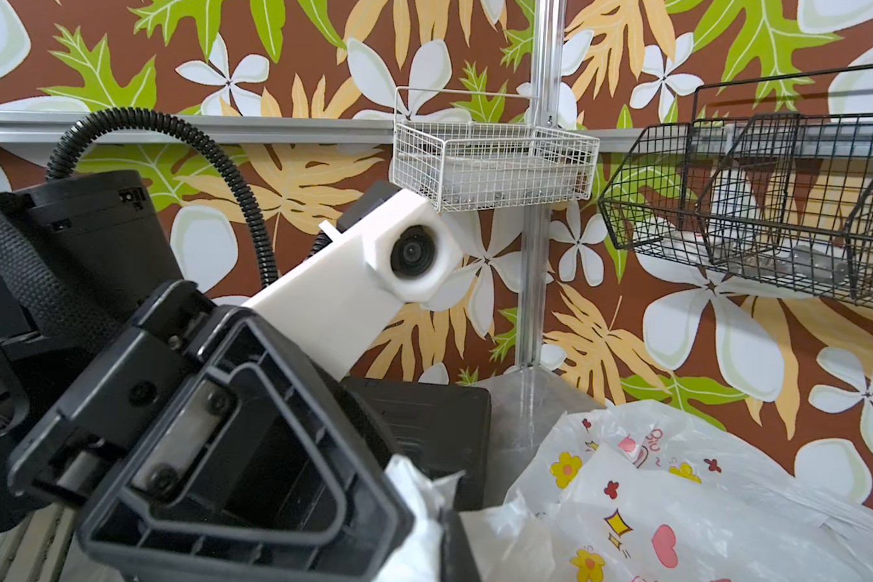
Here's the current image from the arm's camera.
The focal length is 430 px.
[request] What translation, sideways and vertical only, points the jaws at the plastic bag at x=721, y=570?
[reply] Right 22.0 centimeters; down 24.2 centimeters
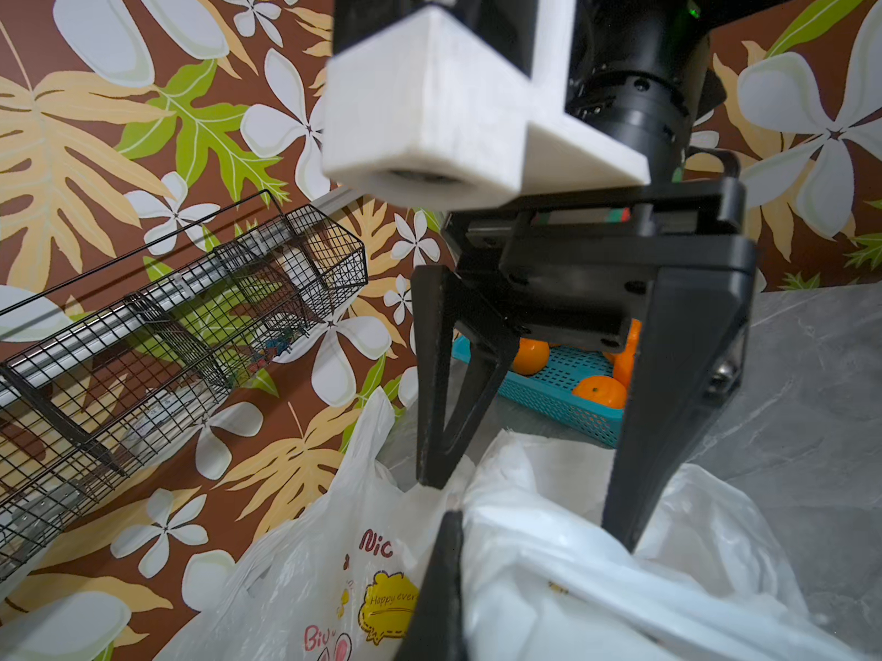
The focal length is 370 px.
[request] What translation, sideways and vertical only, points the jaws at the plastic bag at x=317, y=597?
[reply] Left 14.2 centimeters; down 30.4 centimeters
